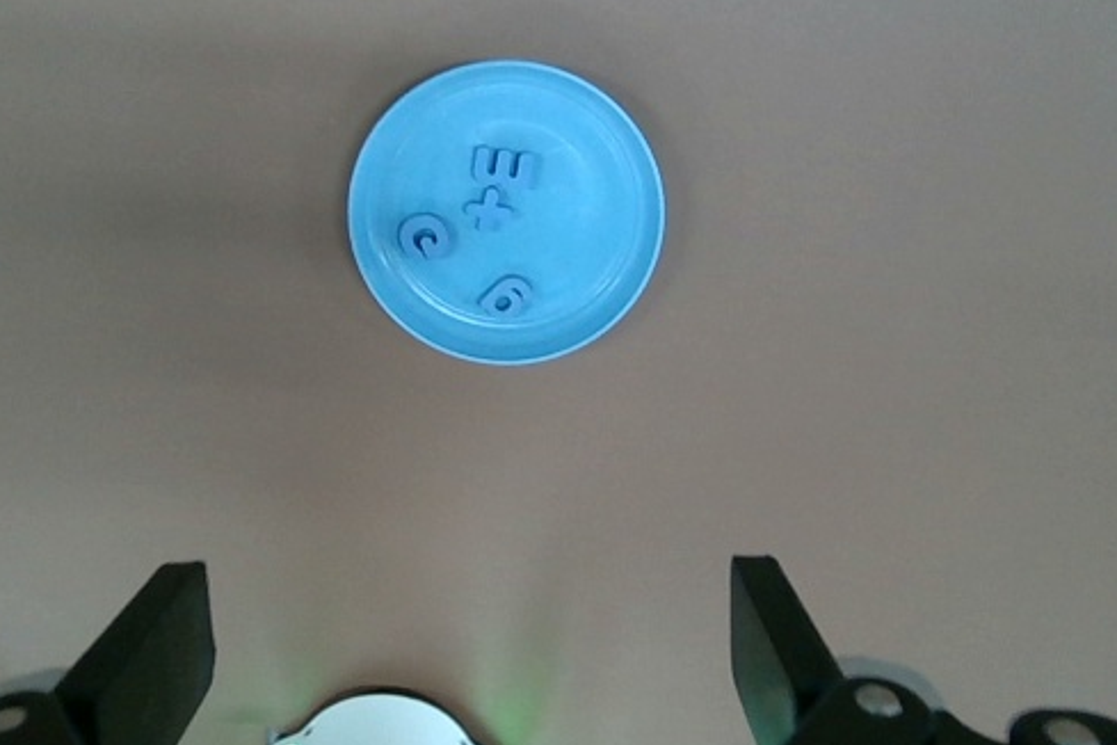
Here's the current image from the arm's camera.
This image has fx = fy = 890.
<question>How wide should I open the fingers to get around the blue plate?</question>
<answer>Just about 19.4 cm.</answer>
<question>Where along the depth axis is the blue plate, counting from the camera?</question>
<answer>56.0 cm, roughly.</answer>
